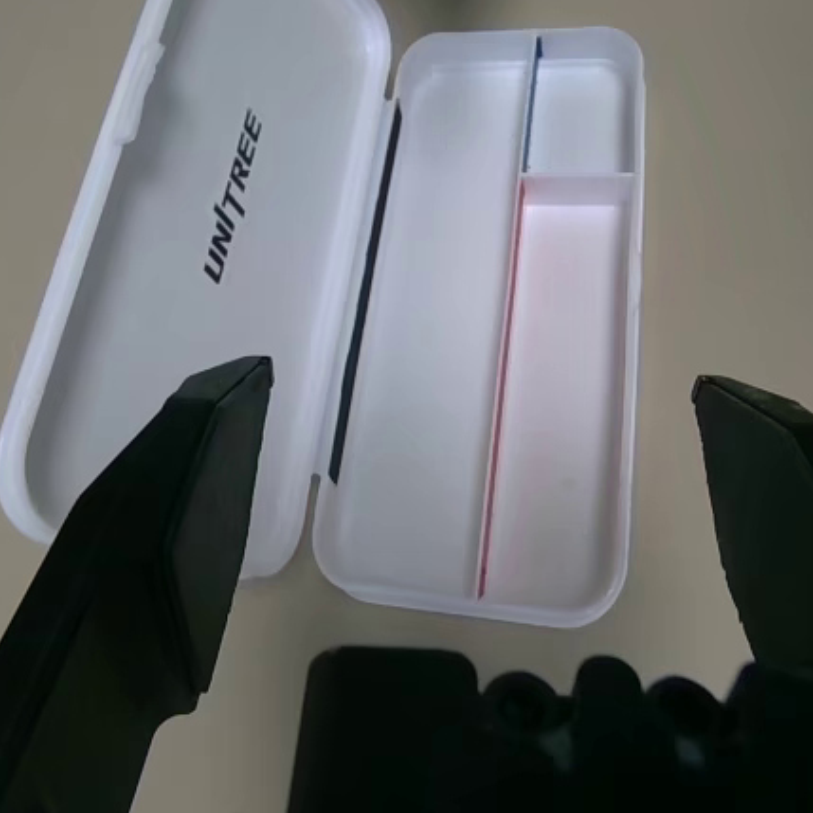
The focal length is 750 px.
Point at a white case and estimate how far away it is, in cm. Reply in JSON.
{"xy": [451, 249], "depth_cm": 24.9}
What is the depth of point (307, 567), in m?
0.217
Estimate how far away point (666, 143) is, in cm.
25.2
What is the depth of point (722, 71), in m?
0.259
